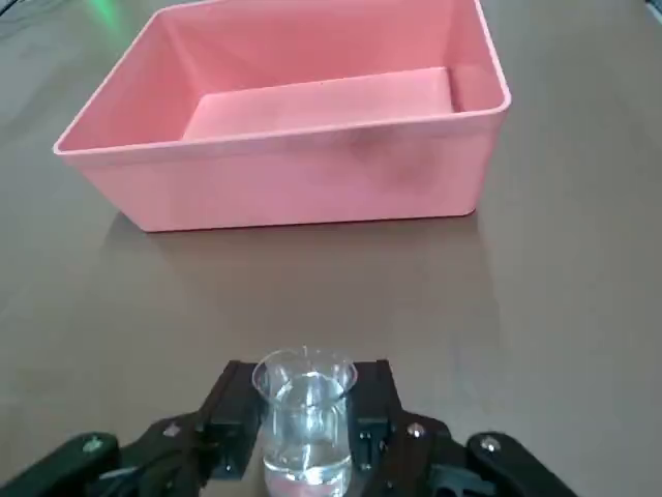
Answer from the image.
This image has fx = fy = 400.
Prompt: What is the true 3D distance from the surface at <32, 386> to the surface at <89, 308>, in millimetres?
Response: roughly 67 millimetres

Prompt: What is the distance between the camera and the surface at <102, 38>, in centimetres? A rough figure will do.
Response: Roughly 67 centimetres.

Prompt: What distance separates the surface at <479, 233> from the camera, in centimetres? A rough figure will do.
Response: Its depth is about 31 centimetres.

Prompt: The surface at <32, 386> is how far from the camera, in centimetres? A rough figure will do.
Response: 29 centimetres from the camera.

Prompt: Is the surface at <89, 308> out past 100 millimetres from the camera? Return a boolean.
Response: true

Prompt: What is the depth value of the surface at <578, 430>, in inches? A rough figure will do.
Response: Roughly 9 inches from the viewpoint.

